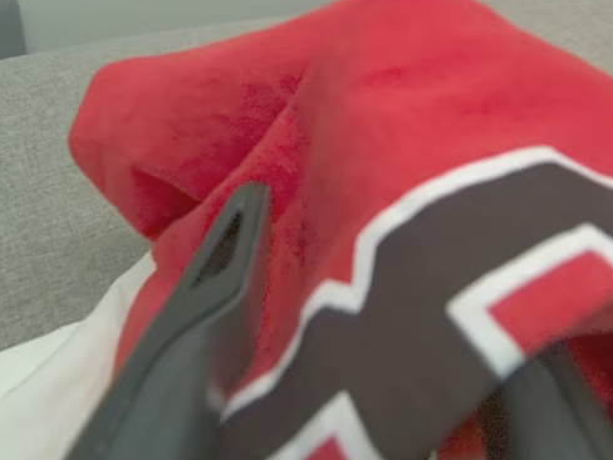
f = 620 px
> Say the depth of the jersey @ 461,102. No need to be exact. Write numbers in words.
nine centimetres
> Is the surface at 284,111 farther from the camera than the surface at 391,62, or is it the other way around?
the surface at 284,111
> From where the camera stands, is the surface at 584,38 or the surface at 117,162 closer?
the surface at 117,162
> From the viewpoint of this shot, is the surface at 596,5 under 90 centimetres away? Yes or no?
yes
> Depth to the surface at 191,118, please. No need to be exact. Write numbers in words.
thirteen centimetres
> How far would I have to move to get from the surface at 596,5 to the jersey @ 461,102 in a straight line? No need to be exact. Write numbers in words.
thirty-eight centimetres
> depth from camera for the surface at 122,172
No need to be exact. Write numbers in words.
fourteen centimetres
